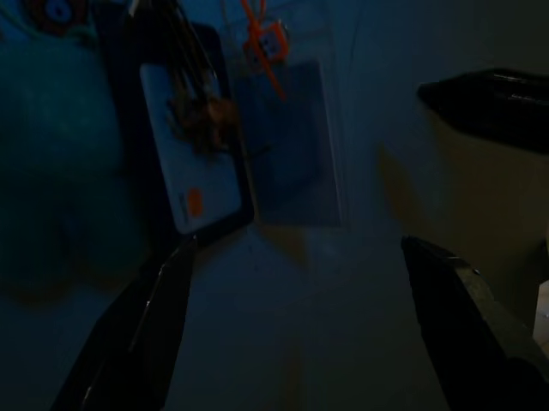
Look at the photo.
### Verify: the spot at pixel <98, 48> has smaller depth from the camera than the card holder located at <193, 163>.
yes

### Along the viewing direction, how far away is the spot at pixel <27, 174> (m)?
0.108 meters

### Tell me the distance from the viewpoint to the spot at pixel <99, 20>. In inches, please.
4.6 inches

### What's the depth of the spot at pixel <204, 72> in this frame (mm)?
140 millimeters

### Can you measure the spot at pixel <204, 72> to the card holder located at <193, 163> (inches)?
1.5 inches

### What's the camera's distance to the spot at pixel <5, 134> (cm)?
10.3 centimeters

